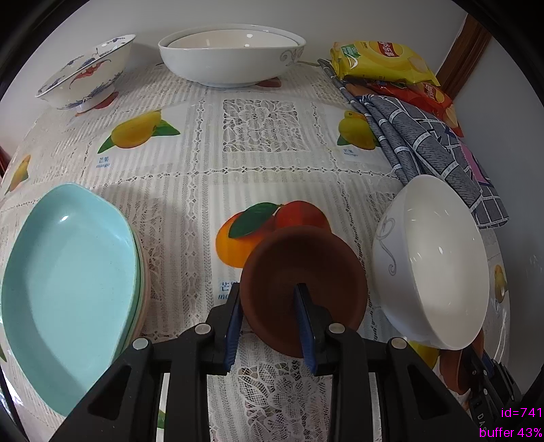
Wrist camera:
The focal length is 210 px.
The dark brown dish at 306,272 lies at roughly 118mm from the camera.
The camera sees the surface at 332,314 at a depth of 108mm.
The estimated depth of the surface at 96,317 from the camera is 94mm.
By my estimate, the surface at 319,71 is 278mm from the camera.
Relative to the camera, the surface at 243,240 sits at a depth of 139mm.
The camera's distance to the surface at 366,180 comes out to 179mm.
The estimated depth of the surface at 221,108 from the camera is 184mm.
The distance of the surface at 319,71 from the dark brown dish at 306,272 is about 360mm.
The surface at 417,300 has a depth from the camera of 77mm.
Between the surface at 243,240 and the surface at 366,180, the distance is 129mm.
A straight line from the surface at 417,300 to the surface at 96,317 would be 184mm long.
